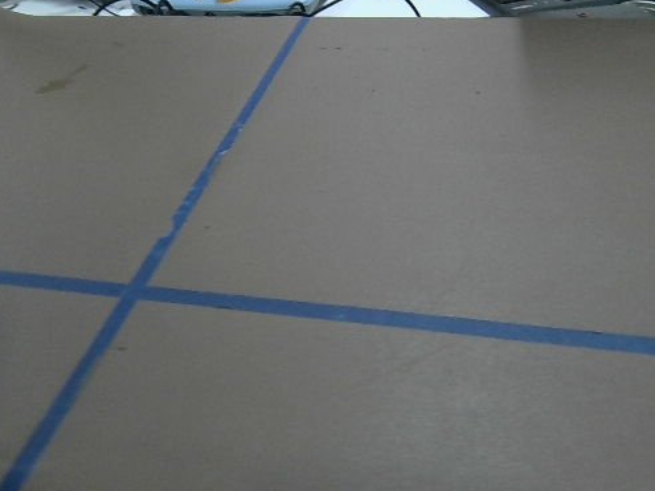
Seen from the camera, of point (160, 375) and point (183, 35) the further one is point (183, 35).
The distance of point (490, 123) from point (160, 375) is about 11.5 inches.
Between point (282, 389) and point (490, 123), the one more in the foreground is point (282, 389).
Of the two, point (258, 447) and point (170, 320), the one nearest the camera is point (258, 447).
From the lens, point (590, 368) is about 10.8 inches away.
Going straight from point (170, 320) to point (282, 389) covers 2.9 inches.
Point (183, 35) and point (590, 368) are 19.6 inches apart.
